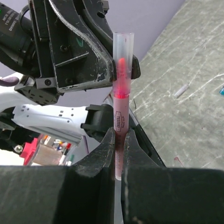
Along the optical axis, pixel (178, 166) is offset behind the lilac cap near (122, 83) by 0.25 m.
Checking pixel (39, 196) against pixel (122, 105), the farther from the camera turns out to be pixel (122, 105).
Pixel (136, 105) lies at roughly 0.58 m from the camera.
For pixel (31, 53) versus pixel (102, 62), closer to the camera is pixel (102, 62).
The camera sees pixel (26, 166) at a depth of 0.04 m.
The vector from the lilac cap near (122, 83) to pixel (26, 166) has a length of 0.09 m.
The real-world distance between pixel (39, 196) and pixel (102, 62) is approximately 0.10 m.
